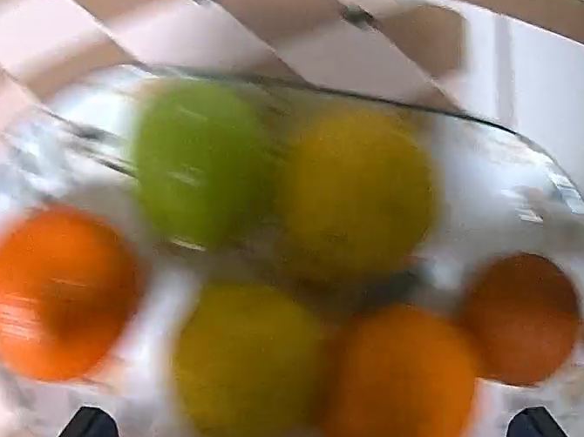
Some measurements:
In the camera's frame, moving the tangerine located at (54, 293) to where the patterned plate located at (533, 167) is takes 185 mm right, 54 mm up and 74 mm forward.
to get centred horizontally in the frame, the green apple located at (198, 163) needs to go right.
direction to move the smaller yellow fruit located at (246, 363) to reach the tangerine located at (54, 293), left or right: left
